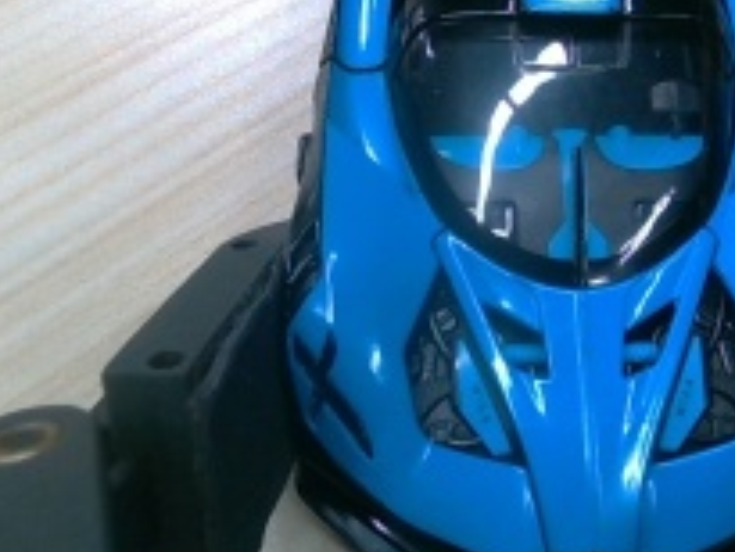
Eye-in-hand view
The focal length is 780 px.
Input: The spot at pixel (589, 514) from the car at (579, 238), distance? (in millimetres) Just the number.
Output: 26
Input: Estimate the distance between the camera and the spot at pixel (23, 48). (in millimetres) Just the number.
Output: 145
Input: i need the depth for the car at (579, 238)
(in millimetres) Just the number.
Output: 77
